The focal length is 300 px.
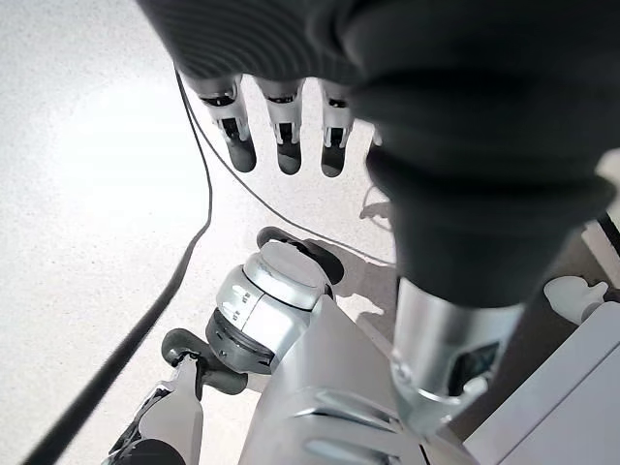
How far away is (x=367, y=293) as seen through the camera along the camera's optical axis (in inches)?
27.31

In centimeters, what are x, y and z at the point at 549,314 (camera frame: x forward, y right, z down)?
(72.8, 59.3, 14.2)

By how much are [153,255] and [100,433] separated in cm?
41.5

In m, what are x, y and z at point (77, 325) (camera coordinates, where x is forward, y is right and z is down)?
(0.619, -0.469, 0.144)

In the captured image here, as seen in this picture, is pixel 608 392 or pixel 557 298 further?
pixel 557 298

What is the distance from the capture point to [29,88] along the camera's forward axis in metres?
0.559

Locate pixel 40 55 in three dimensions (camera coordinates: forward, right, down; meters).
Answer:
(0.551, -0.486, -0.368)

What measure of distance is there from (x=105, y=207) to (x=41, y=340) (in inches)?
11.99

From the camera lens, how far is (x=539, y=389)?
59.3cm

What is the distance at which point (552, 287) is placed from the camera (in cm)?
73.4

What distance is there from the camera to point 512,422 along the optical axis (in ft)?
1.912

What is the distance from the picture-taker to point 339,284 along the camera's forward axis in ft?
2.262

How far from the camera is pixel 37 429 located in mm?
636

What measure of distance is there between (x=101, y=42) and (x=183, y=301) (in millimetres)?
510

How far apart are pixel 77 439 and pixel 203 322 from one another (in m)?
0.373

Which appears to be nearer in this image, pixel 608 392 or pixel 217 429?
pixel 608 392

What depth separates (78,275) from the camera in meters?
0.607

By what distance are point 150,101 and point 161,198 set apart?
0.591 feet

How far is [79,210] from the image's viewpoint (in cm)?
59.1

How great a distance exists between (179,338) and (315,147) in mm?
500
